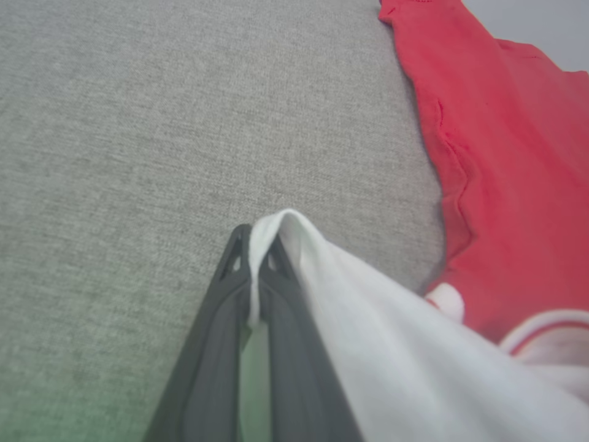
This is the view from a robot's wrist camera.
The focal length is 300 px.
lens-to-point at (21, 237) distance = 0.08m
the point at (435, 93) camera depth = 0.17m
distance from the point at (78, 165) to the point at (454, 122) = 0.17m
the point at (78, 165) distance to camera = 0.10m
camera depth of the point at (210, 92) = 0.13m
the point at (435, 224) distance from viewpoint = 0.13m
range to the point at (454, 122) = 0.16m
